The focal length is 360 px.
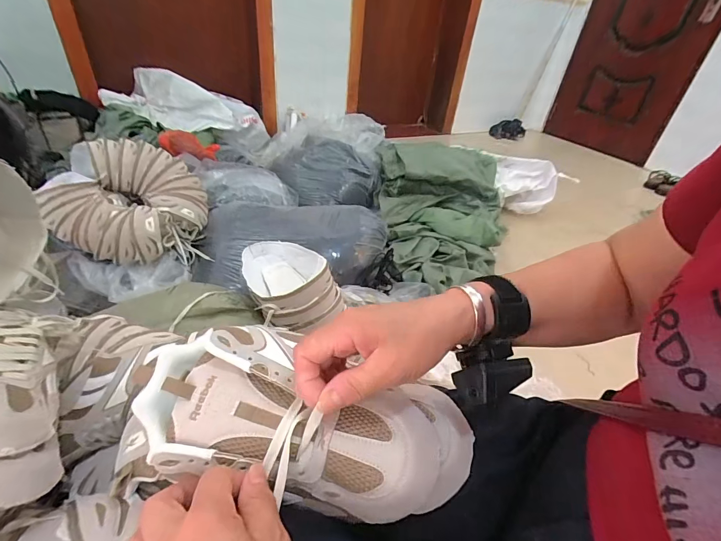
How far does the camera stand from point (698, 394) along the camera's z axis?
0.166 m

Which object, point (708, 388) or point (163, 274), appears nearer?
point (708, 388)

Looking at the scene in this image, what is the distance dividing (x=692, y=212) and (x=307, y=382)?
0.912ft

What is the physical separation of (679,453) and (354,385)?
17.3 cm

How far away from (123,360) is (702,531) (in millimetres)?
550

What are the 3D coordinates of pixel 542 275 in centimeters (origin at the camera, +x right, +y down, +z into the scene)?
(15.3, 0.4, 30.1)

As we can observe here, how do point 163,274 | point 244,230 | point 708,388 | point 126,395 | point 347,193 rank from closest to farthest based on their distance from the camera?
point 708,388 → point 126,395 → point 163,274 → point 244,230 → point 347,193

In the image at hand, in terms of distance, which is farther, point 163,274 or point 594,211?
point 594,211

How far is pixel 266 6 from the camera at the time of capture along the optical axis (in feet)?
4.890

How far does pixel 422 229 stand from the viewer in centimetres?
134.6

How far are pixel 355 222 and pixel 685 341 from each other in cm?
94.4

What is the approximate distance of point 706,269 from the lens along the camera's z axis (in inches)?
7.11

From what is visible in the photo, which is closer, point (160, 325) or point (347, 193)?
point (160, 325)

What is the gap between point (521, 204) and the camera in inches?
66.58

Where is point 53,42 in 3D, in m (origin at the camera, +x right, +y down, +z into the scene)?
(-1.152, -0.855, 1.338)

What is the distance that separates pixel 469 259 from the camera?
123.8 cm

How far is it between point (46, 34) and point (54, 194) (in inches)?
35.44

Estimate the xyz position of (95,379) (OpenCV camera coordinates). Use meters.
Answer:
(-0.338, 0.139, 0.455)

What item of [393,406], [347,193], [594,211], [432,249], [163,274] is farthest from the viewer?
[594,211]

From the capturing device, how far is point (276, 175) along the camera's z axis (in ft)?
4.303

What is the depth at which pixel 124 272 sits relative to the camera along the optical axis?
89.5 cm

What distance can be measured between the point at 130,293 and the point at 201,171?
53.6 cm

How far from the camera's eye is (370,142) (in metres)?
1.526
